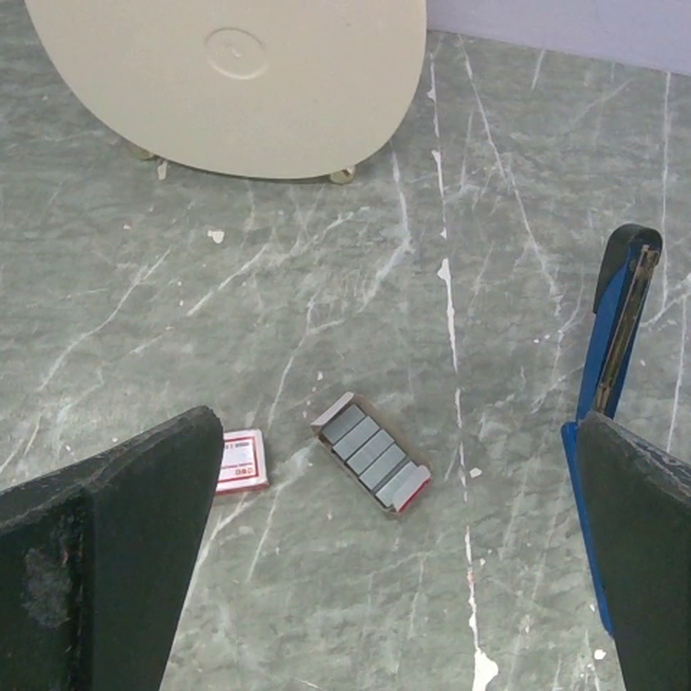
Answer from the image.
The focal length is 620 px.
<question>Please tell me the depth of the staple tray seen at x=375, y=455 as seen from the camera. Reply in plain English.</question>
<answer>Around 42.0 centimetres.</answer>
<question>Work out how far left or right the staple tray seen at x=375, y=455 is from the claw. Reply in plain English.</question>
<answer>Close to 2.7 centimetres left.</answer>
